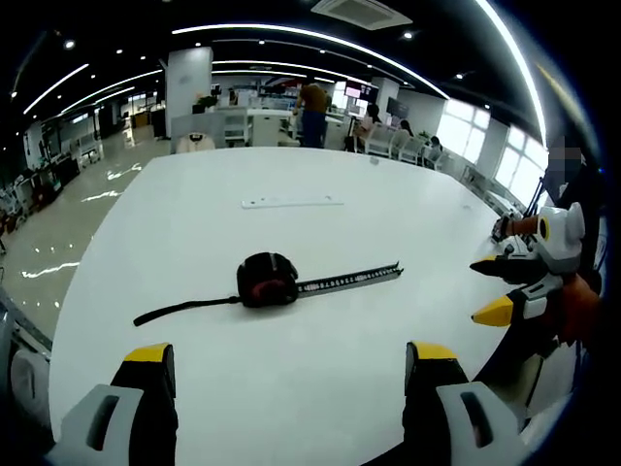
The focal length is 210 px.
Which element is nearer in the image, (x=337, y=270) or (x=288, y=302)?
(x=288, y=302)

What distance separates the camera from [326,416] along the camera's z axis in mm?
191

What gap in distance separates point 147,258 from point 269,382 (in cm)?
32.9

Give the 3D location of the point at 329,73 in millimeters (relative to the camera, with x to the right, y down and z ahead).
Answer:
(1057, -5502, 4778)

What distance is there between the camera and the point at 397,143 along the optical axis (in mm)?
2815

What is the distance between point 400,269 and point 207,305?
38.7 cm

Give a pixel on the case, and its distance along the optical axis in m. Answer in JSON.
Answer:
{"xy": [267, 280], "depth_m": 0.266}

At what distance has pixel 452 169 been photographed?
135.16 inches

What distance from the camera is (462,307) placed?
341 mm

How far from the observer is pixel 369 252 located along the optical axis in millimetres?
439

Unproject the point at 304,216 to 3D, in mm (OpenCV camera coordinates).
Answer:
(20, -76, 513)

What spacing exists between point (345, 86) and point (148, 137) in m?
4.937

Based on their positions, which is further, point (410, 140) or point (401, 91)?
point (401, 91)

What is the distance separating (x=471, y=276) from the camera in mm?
426

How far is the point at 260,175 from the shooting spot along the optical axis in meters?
0.680

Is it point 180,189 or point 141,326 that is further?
point 180,189

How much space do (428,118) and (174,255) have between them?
6755mm

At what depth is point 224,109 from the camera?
2244 millimetres
